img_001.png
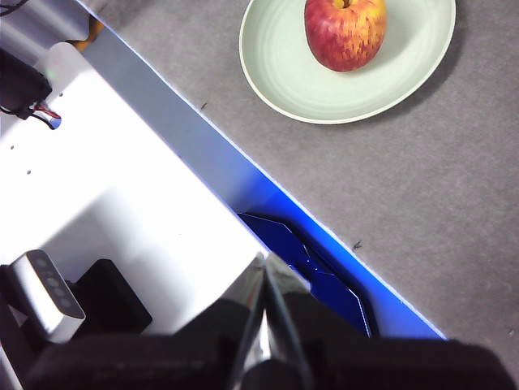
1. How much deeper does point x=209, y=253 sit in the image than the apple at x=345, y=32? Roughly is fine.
approximately 6 cm
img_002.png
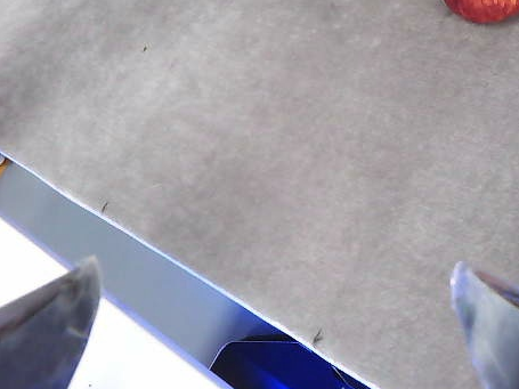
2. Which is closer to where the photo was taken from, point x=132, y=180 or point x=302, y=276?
point x=302, y=276
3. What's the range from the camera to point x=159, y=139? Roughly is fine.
approximately 44 cm
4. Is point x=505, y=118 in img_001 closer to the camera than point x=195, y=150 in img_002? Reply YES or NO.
YES
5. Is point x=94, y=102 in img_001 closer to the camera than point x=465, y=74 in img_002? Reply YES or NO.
NO
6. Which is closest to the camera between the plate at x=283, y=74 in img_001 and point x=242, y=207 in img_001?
the plate at x=283, y=74 in img_001
